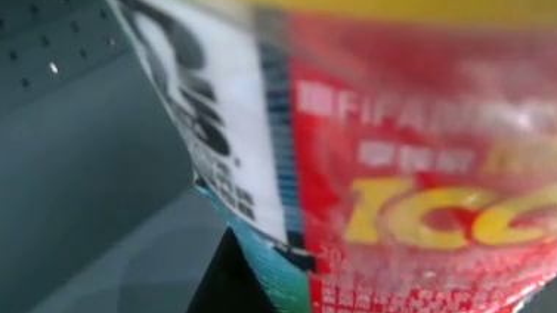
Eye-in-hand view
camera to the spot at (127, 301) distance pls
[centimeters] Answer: 28.2cm
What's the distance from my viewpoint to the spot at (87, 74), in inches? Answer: 15.9in
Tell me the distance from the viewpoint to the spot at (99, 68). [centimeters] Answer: 40.8cm
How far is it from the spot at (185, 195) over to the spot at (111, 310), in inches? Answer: 3.4in
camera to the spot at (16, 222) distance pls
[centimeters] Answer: 31.0cm
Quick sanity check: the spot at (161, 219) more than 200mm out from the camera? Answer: yes
